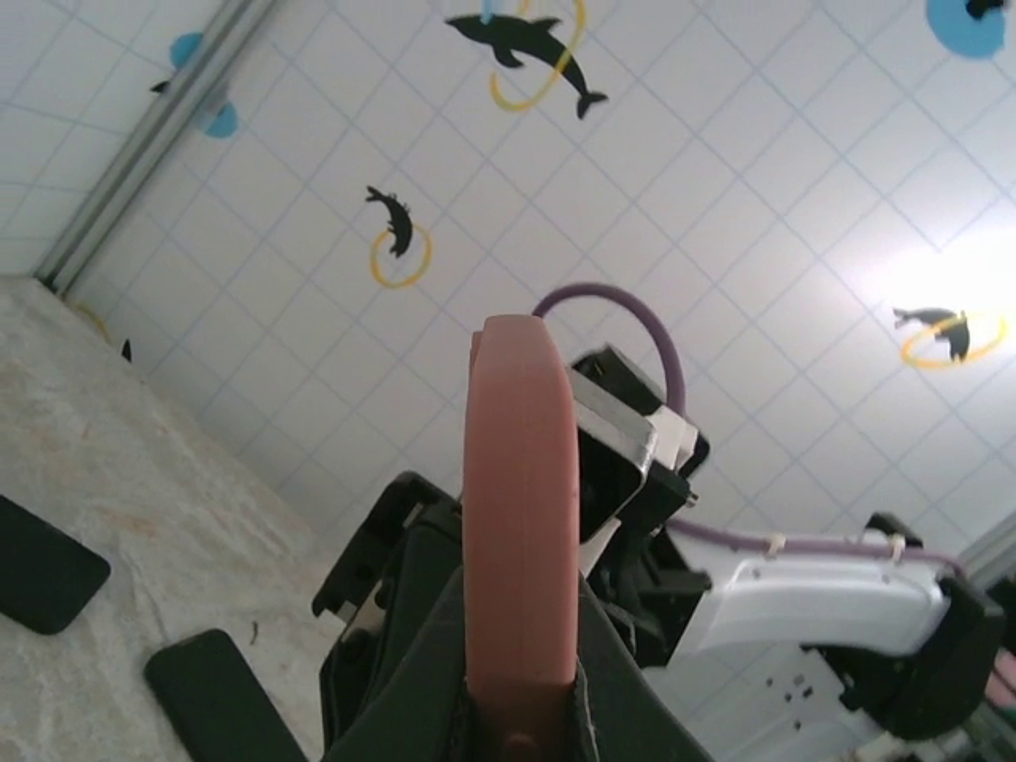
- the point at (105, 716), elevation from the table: 0.0 cm.
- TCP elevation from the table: 37.4 cm.
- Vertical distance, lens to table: 41.6 cm.
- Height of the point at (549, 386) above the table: 40.5 cm.
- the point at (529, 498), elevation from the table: 39.7 cm.
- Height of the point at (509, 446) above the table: 39.8 cm.
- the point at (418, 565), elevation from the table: 32.2 cm.
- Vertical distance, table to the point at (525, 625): 38.7 cm.
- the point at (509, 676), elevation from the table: 38.2 cm.
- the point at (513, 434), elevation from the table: 39.9 cm.
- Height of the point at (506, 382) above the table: 40.2 cm.
